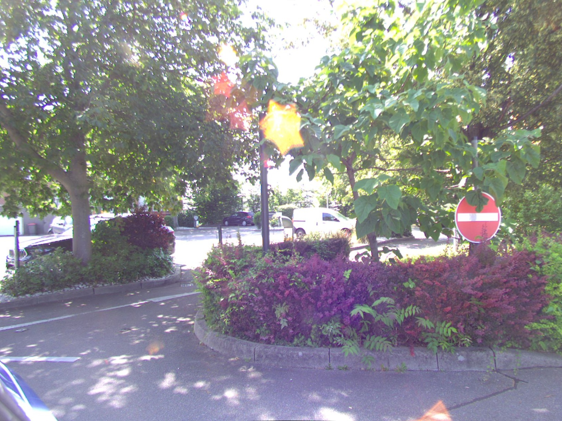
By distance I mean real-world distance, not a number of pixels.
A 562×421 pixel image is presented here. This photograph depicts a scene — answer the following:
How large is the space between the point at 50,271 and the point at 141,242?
251 cm

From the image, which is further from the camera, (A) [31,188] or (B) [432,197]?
(A) [31,188]

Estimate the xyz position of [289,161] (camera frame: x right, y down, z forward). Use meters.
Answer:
(0.10, -0.49, 3.59)

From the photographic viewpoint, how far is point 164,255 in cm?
1005

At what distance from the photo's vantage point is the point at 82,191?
8480 mm

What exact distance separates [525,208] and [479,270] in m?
8.29

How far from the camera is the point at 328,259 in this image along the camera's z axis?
7.76m

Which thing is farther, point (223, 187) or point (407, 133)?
point (223, 187)

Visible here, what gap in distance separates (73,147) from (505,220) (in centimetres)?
881

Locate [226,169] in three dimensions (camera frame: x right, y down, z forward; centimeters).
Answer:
(-133, -97, 860)

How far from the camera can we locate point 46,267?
7500 millimetres

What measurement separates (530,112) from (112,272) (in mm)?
9557

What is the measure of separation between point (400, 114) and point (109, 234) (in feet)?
27.0

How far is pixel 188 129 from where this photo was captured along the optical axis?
6654 mm

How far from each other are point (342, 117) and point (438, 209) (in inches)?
68.6

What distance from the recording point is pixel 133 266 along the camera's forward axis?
855 cm

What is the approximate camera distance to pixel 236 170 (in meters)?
9.35

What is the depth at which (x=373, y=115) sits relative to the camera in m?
3.63

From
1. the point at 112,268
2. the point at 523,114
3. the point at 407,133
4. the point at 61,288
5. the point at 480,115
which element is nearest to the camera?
the point at 480,115

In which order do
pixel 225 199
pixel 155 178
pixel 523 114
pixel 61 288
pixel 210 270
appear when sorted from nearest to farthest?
pixel 523 114, pixel 61 288, pixel 155 178, pixel 210 270, pixel 225 199

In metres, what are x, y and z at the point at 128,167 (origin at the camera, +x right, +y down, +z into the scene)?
(-4.12, -1.13, 9.66)

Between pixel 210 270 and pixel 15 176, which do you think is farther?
pixel 210 270

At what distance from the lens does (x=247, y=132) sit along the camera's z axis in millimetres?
8714
